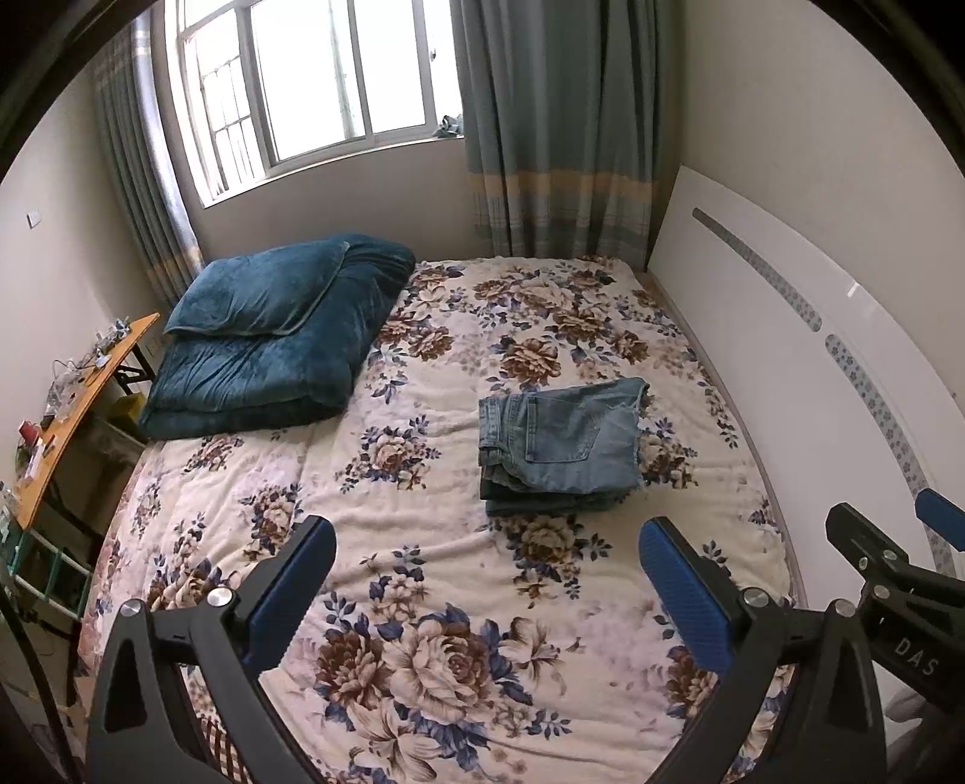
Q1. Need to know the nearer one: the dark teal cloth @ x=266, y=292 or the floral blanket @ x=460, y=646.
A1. floral blanket

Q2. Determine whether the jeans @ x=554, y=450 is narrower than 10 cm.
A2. no

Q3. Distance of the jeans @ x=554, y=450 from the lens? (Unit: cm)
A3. 66

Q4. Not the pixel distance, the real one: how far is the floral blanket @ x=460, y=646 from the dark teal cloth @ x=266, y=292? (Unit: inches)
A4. 42

